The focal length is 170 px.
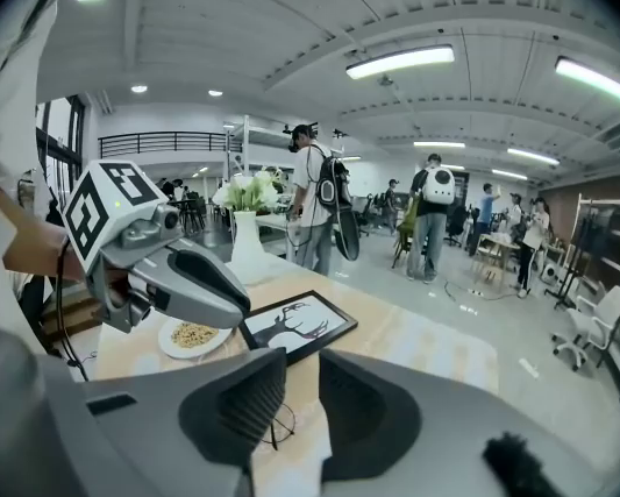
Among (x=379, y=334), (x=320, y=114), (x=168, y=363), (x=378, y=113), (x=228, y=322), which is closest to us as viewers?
(x=228, y=322)

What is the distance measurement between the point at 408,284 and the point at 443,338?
2250mm

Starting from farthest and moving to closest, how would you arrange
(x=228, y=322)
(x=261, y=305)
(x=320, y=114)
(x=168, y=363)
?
(x=320, y=114) > (x=261, y=305) > (x=168, y=363) > (x=228, y=322)

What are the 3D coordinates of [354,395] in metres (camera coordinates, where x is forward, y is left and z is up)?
(0.064, -0.021, -0.067)

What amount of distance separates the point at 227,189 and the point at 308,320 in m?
0.379

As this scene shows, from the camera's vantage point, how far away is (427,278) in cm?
223.8

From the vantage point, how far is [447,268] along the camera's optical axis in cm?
272.5

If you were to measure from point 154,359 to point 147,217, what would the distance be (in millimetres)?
263

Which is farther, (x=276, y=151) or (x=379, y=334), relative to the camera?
(x=276, y=151)

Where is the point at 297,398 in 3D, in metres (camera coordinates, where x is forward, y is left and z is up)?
(0.190, 0.017, -0.204)

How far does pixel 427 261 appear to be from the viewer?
2208 millimetres

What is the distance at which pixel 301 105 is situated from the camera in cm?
295.1

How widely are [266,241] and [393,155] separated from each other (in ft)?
14.492

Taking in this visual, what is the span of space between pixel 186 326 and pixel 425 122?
4997 mm

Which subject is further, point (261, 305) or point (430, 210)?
point (430, 210)

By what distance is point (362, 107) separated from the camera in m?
3.012

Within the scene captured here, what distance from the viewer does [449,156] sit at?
163.60 inches

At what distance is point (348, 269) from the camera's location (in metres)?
2.692

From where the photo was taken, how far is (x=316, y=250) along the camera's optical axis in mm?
1765

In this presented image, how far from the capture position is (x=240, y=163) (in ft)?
7.215

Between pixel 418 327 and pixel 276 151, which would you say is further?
pixel 276 151

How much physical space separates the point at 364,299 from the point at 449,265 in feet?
11.443

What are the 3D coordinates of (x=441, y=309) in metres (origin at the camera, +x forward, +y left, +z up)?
(1.679, -1.521, -0.671)
